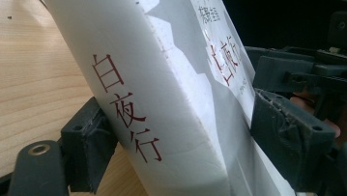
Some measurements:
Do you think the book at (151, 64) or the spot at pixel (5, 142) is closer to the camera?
the book at (151, 64)
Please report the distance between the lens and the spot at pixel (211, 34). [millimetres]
around 107 millimetres
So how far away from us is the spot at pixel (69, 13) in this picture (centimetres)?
around 6.7 centimetres
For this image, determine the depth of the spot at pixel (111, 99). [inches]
around 2.9 inches
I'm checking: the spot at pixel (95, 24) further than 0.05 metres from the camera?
yes
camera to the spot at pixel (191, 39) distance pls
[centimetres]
around 8.4 centimetres
